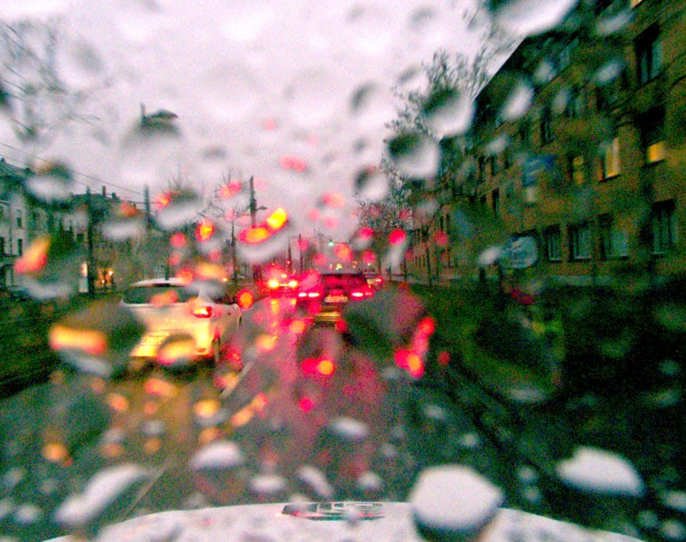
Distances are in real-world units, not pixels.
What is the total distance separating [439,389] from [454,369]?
0.66 meters

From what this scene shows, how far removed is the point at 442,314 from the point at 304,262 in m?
6.11

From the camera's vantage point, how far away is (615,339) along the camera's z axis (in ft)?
34.6

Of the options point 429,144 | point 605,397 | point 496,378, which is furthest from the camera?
point 429,144

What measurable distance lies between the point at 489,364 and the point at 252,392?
11.0ft

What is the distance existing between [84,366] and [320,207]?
19.5ft

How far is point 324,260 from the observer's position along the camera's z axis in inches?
513

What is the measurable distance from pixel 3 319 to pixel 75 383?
812 inches

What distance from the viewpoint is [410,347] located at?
1286 centimetres

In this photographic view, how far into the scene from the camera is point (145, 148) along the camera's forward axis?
18.0 m

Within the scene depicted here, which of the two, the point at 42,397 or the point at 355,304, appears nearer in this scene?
the point at 42,397

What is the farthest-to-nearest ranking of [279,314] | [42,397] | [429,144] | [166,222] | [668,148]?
[166,222]
[429,144]
[668,148]
[279,314]
[42,397]

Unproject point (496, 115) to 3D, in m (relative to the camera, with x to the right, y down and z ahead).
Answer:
(2.20, -2.21, 8.94)

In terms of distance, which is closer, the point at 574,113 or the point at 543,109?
the point at 574,113

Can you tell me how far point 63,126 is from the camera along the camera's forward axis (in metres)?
12.2

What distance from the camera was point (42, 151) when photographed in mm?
12084

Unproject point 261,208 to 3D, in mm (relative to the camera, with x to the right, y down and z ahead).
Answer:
(-5916, -4460, 43951)

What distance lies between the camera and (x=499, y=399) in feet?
22.5

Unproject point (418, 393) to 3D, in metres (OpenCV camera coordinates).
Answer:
(0.95, 1.54, 7.82)

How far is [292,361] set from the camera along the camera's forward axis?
507 inches

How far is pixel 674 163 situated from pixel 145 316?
20575mm

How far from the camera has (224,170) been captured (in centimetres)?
3801

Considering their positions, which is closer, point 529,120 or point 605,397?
point 605,397
